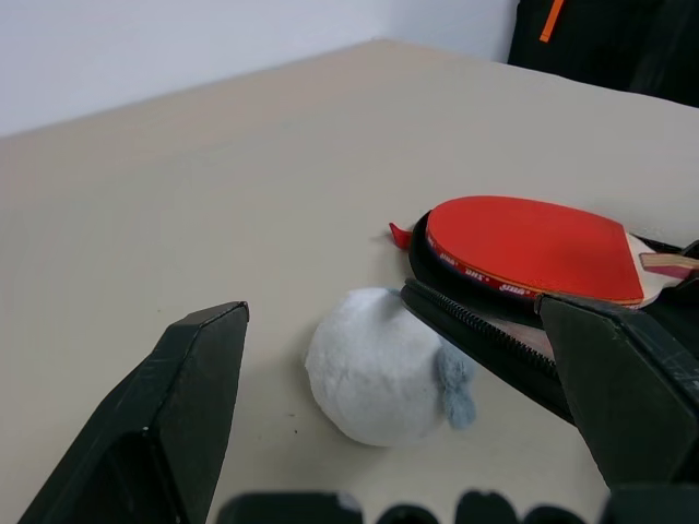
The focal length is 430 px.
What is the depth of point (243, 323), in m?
0.104
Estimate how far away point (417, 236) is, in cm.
30.0
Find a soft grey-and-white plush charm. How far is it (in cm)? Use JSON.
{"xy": [389, 379], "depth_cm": 16.1}
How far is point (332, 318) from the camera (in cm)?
18.6
